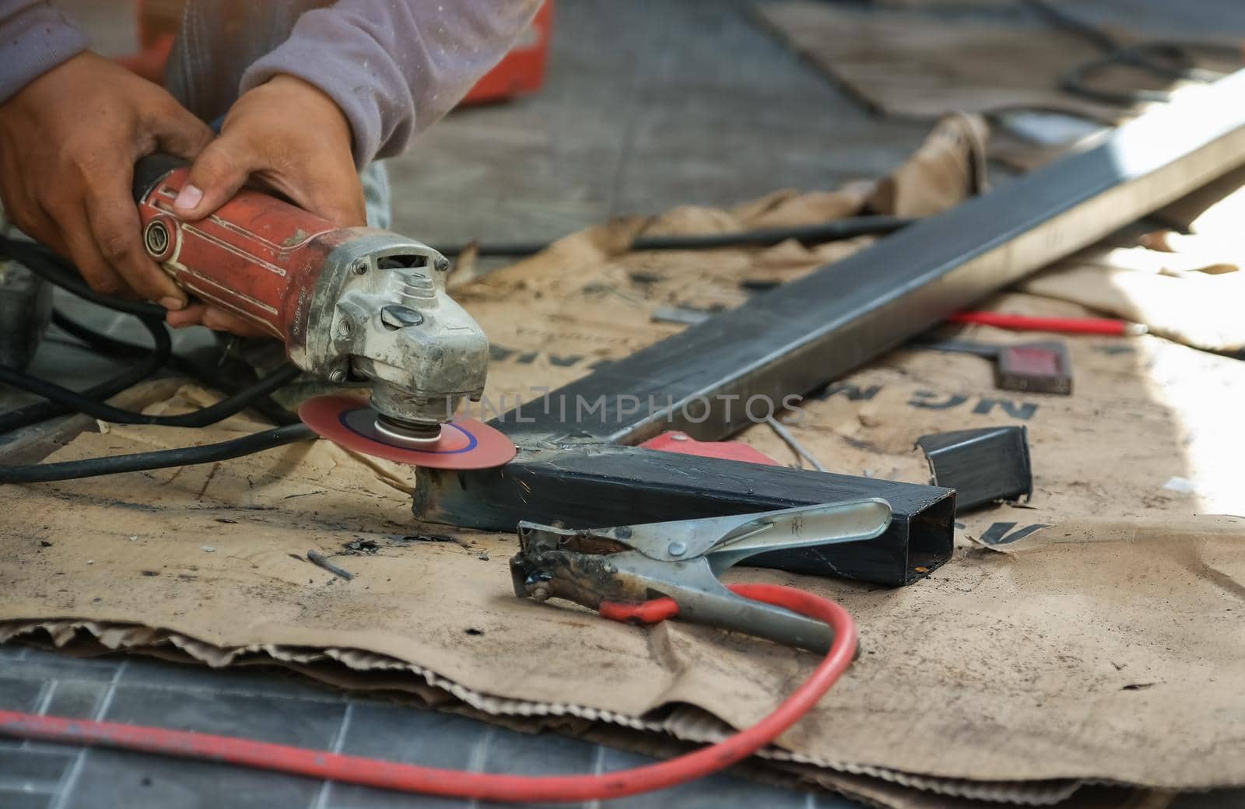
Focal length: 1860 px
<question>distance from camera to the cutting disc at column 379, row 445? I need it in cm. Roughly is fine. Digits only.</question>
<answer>88</answer>
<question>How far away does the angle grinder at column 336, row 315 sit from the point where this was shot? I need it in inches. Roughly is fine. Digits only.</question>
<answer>34</answer>
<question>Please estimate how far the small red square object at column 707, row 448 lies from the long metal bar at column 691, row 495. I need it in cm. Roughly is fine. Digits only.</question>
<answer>10</answer>
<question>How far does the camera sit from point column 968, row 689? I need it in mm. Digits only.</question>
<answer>798</answer>
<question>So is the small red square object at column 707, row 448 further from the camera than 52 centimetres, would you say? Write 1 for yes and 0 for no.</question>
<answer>1</answer>
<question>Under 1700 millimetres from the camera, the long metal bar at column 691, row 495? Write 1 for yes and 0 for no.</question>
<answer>1</answer>
